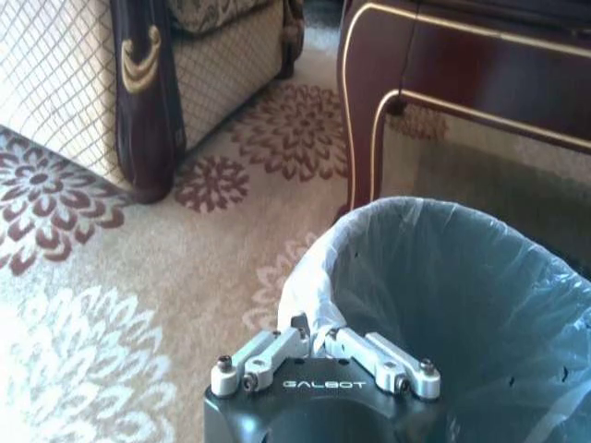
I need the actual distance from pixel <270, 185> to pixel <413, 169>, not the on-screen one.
50 cm
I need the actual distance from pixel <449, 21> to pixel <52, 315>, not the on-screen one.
83 cm
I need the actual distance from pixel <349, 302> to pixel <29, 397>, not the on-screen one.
57 cm
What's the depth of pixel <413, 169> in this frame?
104 cm
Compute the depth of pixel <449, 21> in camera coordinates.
50 cm
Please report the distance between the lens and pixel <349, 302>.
22 cm
